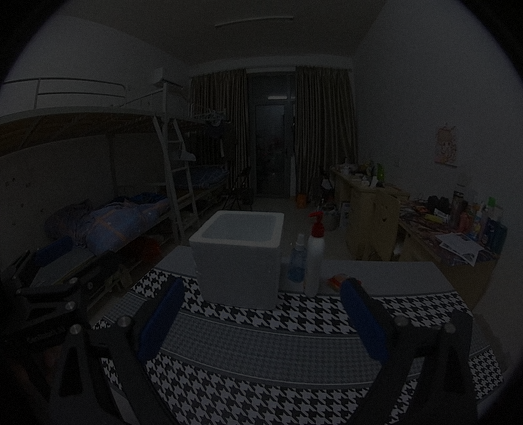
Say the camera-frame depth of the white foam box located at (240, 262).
0.36m
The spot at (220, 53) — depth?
2.84m
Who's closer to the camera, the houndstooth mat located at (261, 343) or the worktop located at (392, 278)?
the houndstooth mat
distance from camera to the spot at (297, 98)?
3.20m
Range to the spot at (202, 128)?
3.09m
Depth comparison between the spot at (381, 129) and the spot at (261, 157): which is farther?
the spot at (261, 157)
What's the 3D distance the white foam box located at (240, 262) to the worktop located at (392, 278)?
0.43m
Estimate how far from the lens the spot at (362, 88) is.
2.50m
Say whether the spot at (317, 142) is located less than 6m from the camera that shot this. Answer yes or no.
yes
